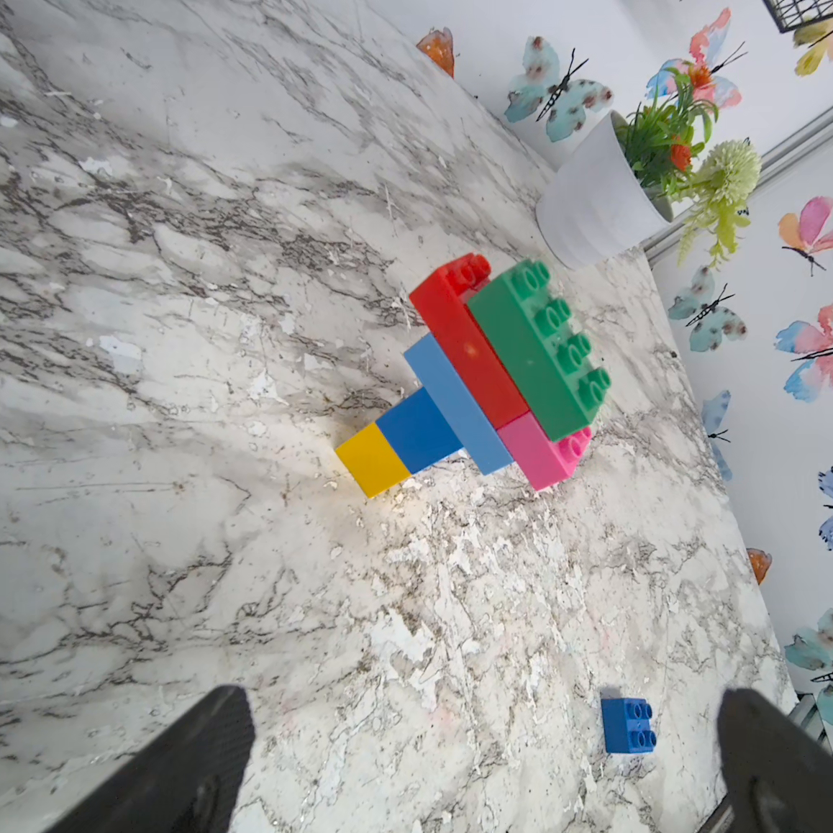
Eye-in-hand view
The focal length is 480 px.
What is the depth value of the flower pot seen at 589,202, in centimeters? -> 50 cm.
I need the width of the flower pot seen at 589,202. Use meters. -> 0.11 m.
